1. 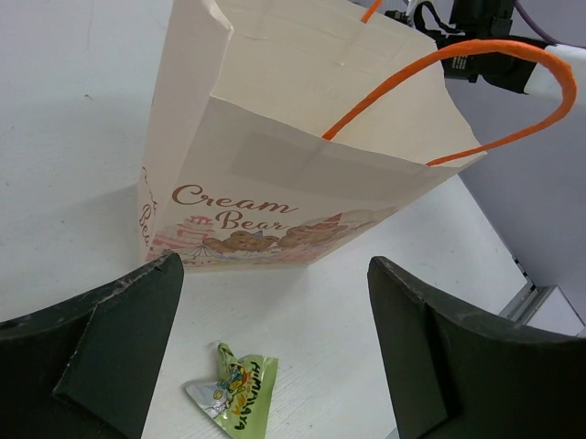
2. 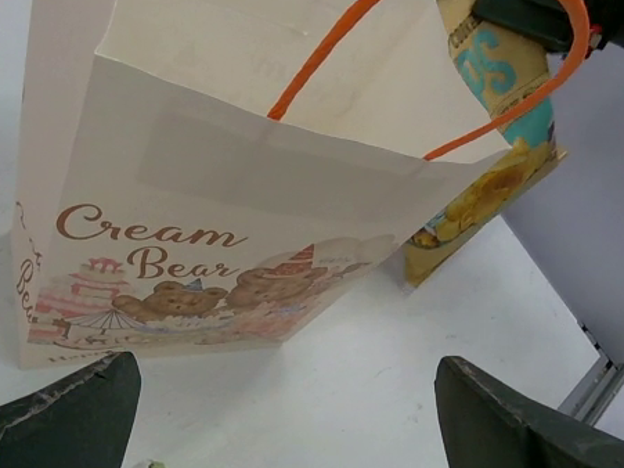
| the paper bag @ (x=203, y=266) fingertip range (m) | 0.15 |
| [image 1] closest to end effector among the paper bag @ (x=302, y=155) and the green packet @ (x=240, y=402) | paper bag |
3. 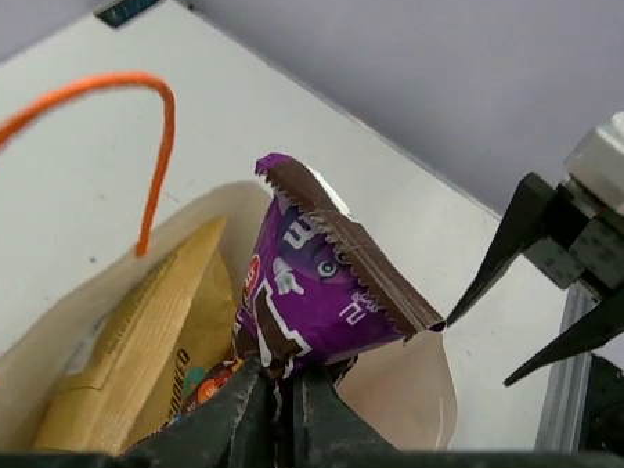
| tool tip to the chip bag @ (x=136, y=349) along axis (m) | 0.04 |
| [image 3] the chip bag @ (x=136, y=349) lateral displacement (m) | left by 0.06 |
